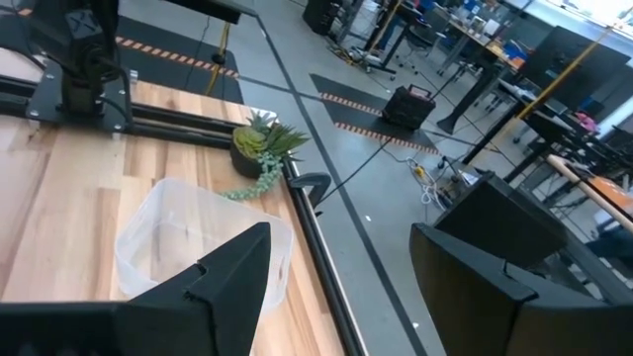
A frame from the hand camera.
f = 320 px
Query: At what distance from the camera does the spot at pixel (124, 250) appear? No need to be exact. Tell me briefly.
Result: It's about 0.4 m away.
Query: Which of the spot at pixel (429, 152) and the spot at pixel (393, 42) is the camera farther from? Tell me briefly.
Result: The spot at pixel (393, 42) sits farther back.
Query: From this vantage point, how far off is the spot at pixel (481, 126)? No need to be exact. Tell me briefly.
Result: I'd say 4.9 m.
